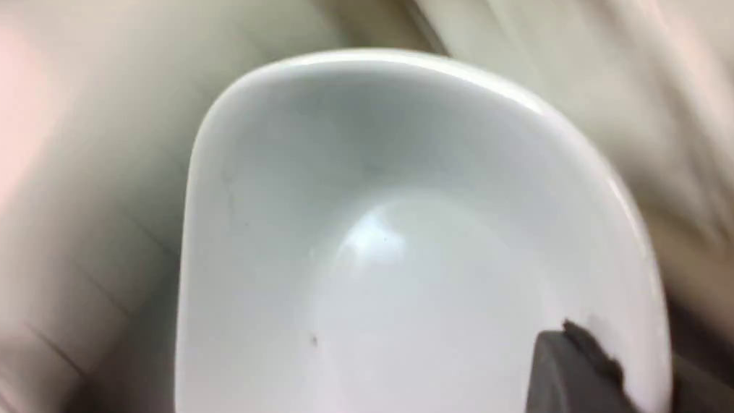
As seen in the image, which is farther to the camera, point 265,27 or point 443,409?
point 265,27

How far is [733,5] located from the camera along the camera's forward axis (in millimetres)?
341

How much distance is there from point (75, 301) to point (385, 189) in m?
0.250

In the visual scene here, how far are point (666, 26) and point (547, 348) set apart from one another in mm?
292

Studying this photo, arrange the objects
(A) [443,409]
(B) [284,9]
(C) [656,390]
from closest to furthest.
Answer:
(C) [656,390] → (A) [443,409] → (B) [284,9]

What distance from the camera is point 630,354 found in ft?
0.321

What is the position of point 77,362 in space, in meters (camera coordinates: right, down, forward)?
(-0.156, 0.084, 0.350)

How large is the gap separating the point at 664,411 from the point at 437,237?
8.6cm

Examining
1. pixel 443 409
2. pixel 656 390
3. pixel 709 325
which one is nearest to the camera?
pixel 656 390

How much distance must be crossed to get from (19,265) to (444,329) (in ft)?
0.934

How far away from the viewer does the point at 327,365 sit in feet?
0.589

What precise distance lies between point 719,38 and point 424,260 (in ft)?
0.843

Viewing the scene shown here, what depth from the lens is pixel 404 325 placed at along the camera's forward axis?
0.170 m

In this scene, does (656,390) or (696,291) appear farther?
(696,291)

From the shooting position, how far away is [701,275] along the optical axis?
31.1 centimetres

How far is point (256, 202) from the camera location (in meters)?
0.172

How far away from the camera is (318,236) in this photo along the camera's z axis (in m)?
0.178

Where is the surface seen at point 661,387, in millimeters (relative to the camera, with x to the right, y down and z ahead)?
(39, 24, 89)

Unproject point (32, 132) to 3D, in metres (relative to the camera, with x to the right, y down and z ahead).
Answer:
(-0.189, -0.042, 0.368)

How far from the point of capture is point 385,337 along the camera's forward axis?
0.173m

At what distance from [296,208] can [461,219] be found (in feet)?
0.143

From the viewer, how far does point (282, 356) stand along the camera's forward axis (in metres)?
0.179

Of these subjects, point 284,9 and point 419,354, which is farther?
point 284,9
